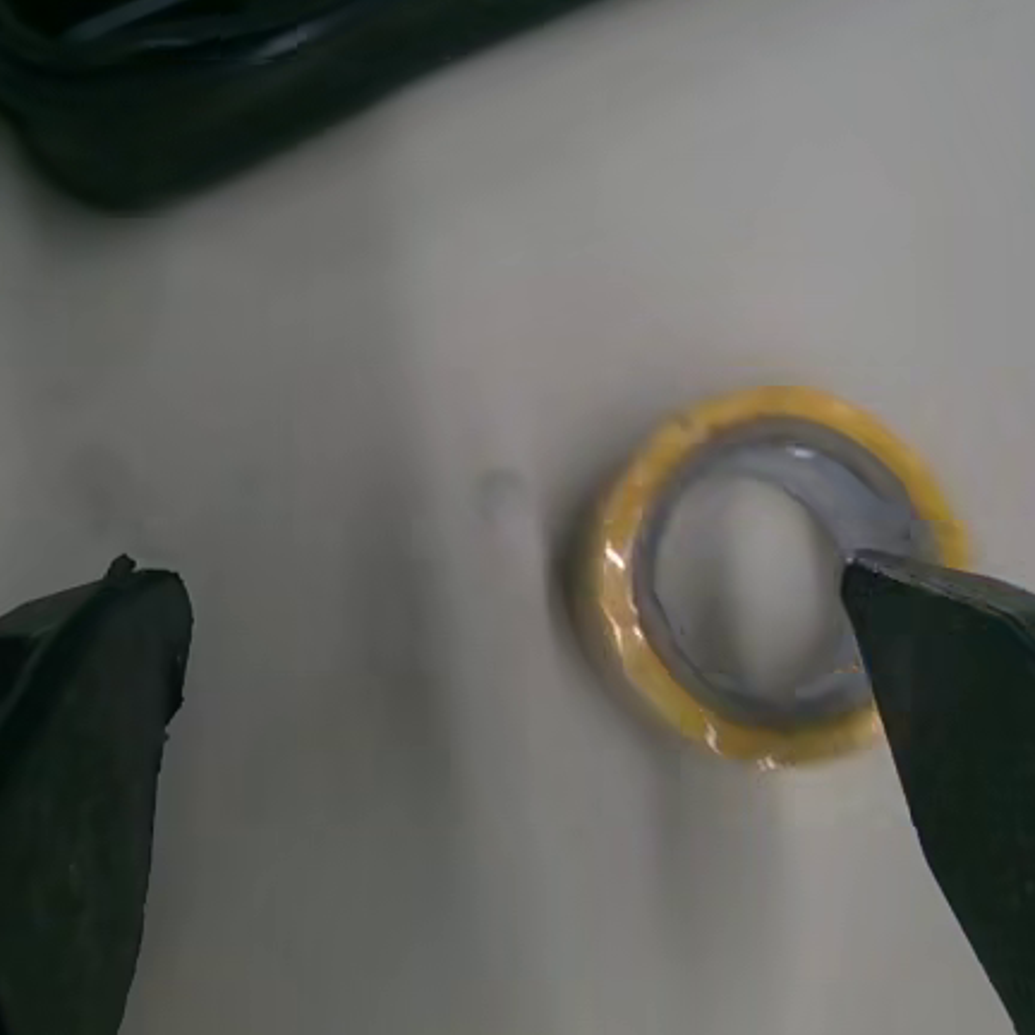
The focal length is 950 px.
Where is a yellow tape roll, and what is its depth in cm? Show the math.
Location: (715, 722)
Edges: (680, 737), (844, 404)
Apparent span = √((844 − 680)² + (737 − 404)²) = 371 px
Physical span ≈ 4.8 cm
Distance = focal length × physical span ÷ apparent span = 950 × 4.8 ÷ 371 = 12.3 cm
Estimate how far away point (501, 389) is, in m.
0.13
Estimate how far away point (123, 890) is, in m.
0.08
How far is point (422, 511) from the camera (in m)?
0.13
